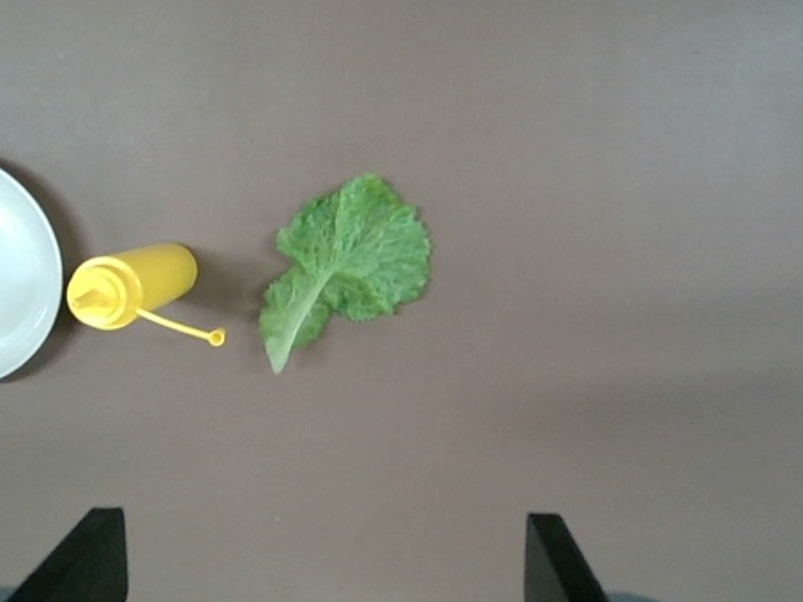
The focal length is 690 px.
If I poke the yellow squeeze bottle at pixel column 129, row 286 on its right side, will it slide toward the centre of the photo?
no
Imagine a barrier running down the right edge of the frame. Which would be nearer to it sideways, the crinkled green lettuce leaf or the yellow squeeze bottle at pixel column 129, row 286?
the crinkled green lettuce leaf
